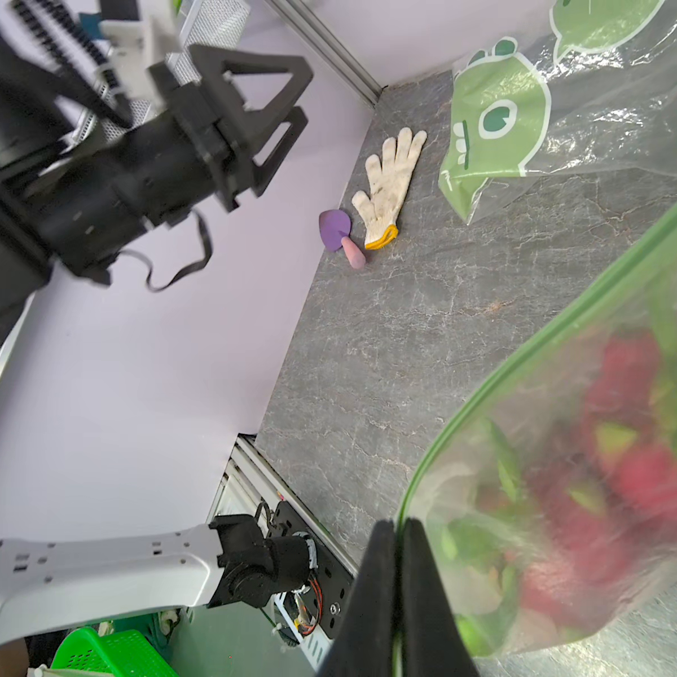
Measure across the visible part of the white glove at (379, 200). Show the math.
Physical span ≈ 20.9 cm
Opposite edges: (365, 248), (400, 130)
Span in the image = √((400 − 365)² + (248 − 130)²) = 123 px
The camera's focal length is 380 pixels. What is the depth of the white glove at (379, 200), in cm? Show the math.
Distance = focal length × physical span ÷ span in the image = 380 × 20.9 ÷ 123 = 64.6 cm
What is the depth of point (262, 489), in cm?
66.2
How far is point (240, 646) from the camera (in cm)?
58.5
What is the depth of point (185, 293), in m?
0.654
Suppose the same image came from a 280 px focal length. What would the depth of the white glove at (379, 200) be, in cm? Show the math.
Distance = focal length × physical span ÷ span in the image = 280 × 20.9 ÷ 123 = 47.6 cm
